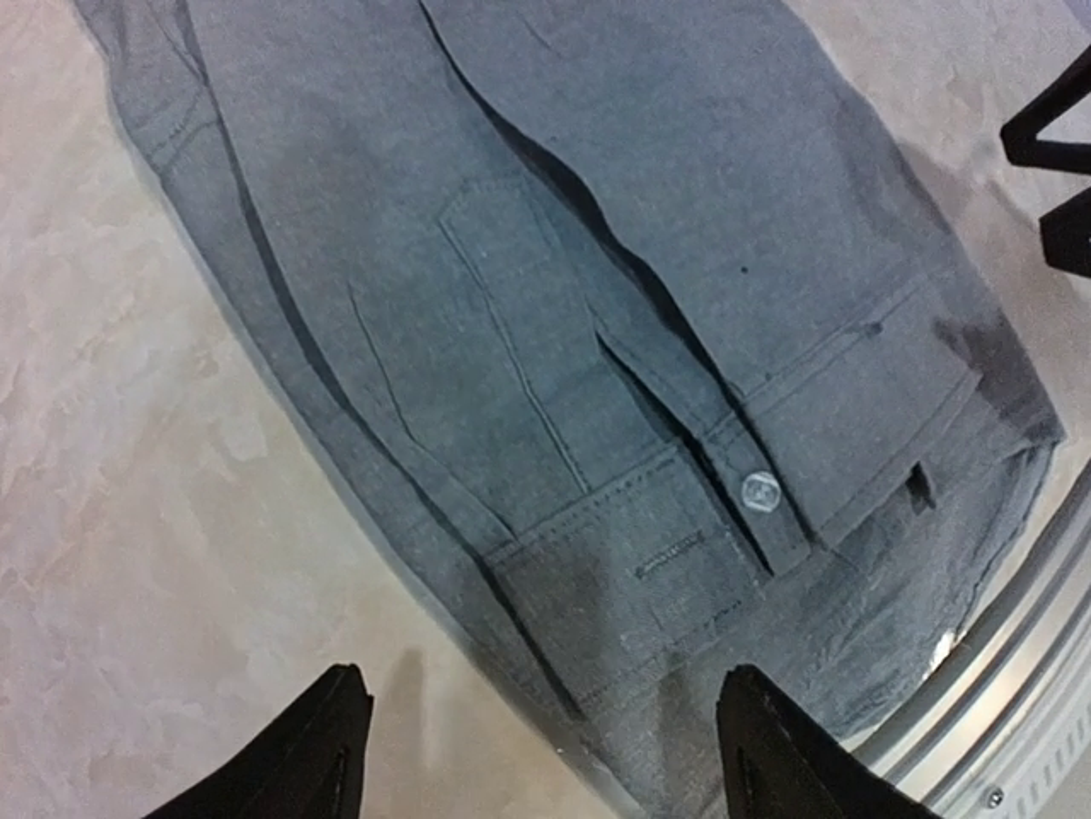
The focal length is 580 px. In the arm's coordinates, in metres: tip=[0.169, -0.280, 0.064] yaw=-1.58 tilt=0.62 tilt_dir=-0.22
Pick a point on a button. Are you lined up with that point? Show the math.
Button: pixel (762, 493)
Spot straight below the gripper: (514, 635)
Error right in the image ≈ 0.070 m
Error up in the image ≈ 0.037 m
Image right, in the arm's axes = (cos(yaw), sin(yaw)) = (cos(-1.58), sin(-1.58)) = (-0.009, -1.000)
Image up, in the arm's axes = (-sin(yaw), cos(yaw)) = (1.000, -0.009)
Move = error right × image right + error up × image up = 0.070 × (-0.009, -1.000) + 0.037 × (1.000, -0.009) = (0.036, -0.070) m
Goal = tip + move = (0.169, -0.280) + (0.036, -0.070) = (0.205, -0.350) m
Distance to move = √(0.036² + (-0.070)²) = 0.079 m
Lined up (within 0.02 m)? 0.079 ≥ 0.02, so no
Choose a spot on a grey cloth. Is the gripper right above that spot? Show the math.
Grey cloth: pixel (573, 265)
Spot straight below the gripper: (514, 635)
Error right in the image ≈ 0.016 m
Error up in the image ≈ 0.102 m
Image right, in the arm's axes = (cos(yaw), sin(yaw)) = (cos(-1.58), sin(-1.58)) = (-0.009, -1.000)
Image up, in the arm's axes = (-sin(yaw), cos(yaw)) = (1.000, -0.009)
Move = error right × image right + error up × image up = 0.016 × (-0.009, -1.000) + 0.102 × (1.000, -0.009) = (0.102, -0.017) m
Goal = tip + move = (0.169, -0.280) + (0.102, -0.017) = (0.271, -0.297) m
Distance to move = √(0.102² + (-0.017)²) = 0.103 m
Lined up (within 0.02 m)? 0.103 ≥ 0.02, so no
